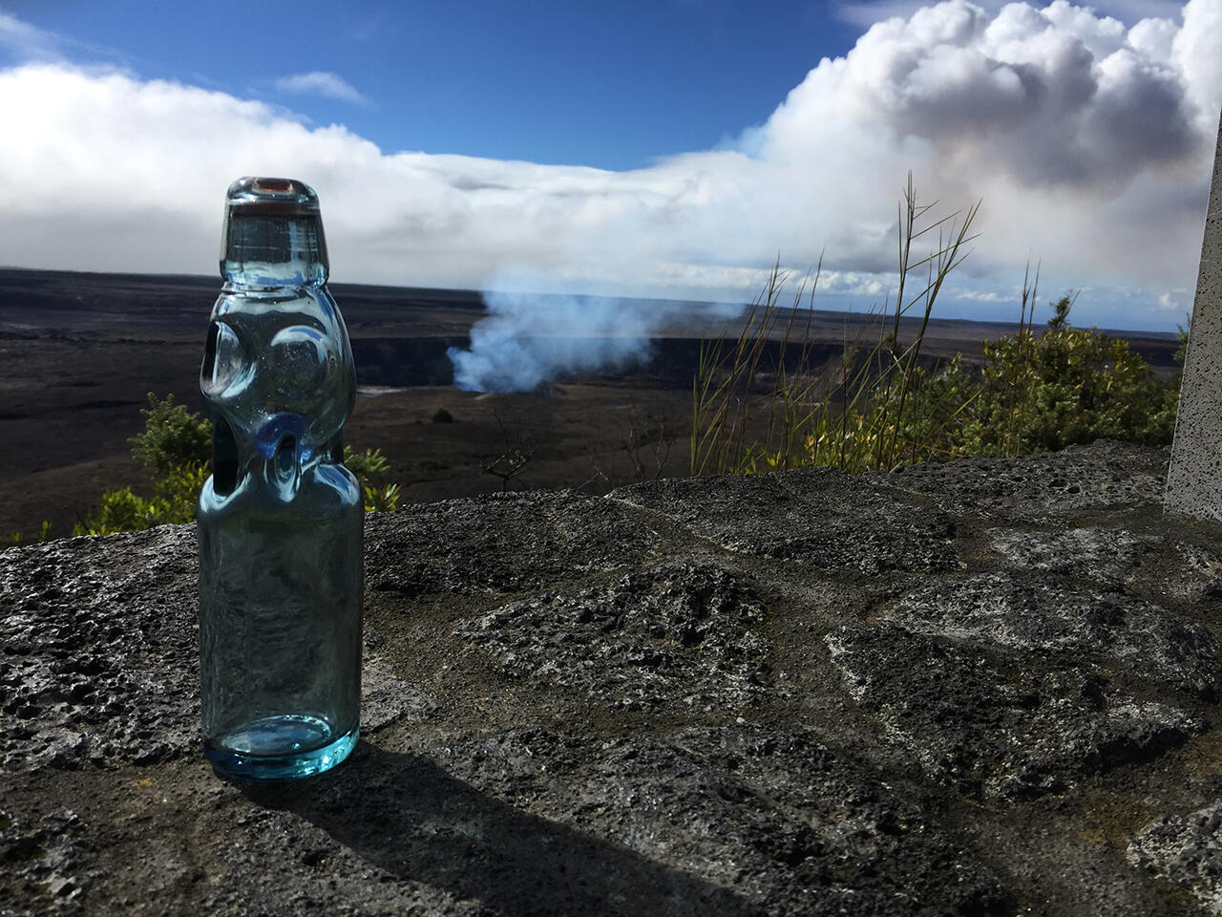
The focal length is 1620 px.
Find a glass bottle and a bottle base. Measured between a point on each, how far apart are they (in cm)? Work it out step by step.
Glass bottle: at (280, 501), depth ≈ 57.1 cm
Bottle base: at (279, 749), depth ≈ 57.8 cm
Difference in the image plane ≈ 8.9 cm
Depth difference = 57.8 - 57.1 = 0.7 cm
Distance = √(difference in the image plane² + depth difference²) = √(8.9² + 0.7²) = 8.9 cm
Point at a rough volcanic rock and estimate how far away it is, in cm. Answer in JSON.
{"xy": [999, 714], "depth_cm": 65.1}
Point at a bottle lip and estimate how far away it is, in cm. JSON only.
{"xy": [271, 196], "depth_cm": 54.7}
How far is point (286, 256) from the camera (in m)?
0.555
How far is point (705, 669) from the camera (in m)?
0.683
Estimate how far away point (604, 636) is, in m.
0.708
